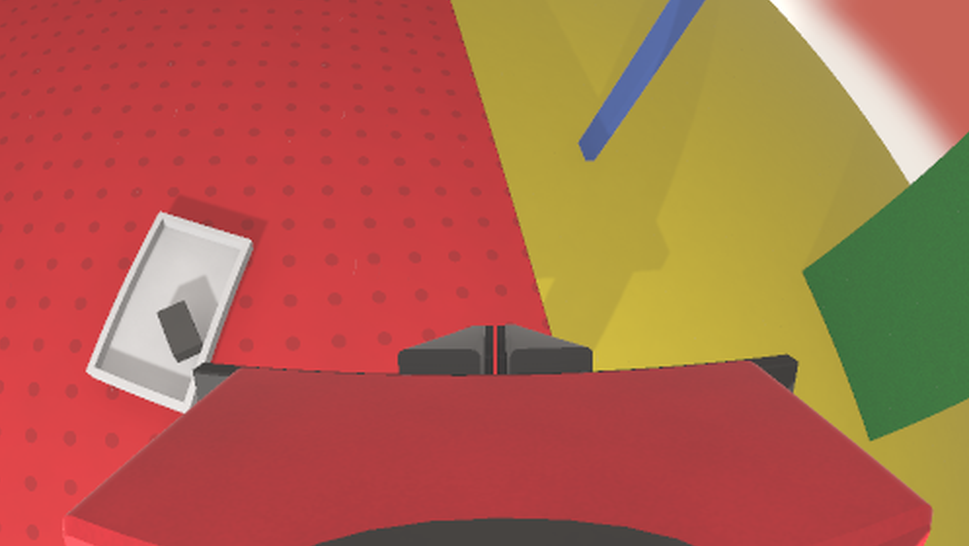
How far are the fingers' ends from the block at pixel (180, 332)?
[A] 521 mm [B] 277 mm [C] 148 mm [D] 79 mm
[B] 277 mm

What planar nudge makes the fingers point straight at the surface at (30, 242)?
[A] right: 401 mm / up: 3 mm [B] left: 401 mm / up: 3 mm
[B] left: 401 mm / up: 3 mm

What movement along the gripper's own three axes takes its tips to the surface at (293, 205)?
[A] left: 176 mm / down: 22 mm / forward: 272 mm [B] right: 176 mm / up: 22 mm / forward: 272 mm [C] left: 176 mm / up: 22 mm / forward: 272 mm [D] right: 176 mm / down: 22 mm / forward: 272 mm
[C] left: 176 mm / up: 22 mm / forward: 272 mm

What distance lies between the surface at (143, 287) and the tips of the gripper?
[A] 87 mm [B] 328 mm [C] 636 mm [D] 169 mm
[B] 328 mm

